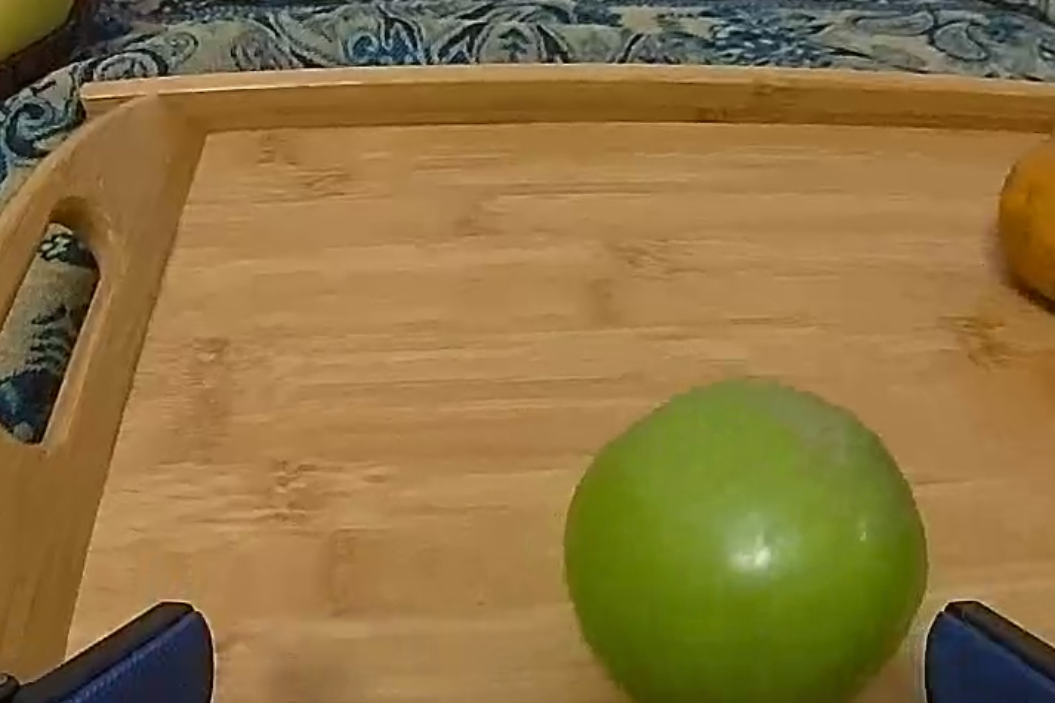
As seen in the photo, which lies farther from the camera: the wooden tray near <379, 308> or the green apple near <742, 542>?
the wooden tray
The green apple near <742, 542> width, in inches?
about 2.2 inches
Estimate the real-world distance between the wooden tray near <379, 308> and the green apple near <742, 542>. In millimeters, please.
about 146 millimeters
